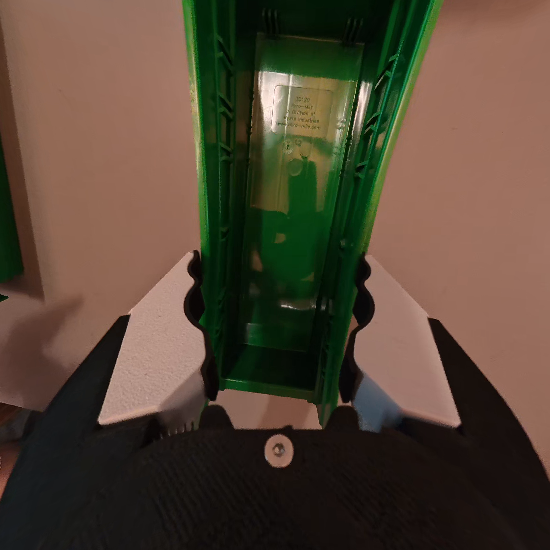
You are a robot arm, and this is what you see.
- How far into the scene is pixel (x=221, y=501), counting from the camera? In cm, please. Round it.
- approx. 4 cm
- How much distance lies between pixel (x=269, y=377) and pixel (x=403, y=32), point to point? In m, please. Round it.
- approx. 0.22 m
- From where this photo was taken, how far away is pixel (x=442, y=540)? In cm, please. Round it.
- approx. 4 cm
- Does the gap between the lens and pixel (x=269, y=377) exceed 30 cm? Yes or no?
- no
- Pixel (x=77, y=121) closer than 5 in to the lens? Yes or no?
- no
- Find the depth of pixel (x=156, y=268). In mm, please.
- approx. 282 mm
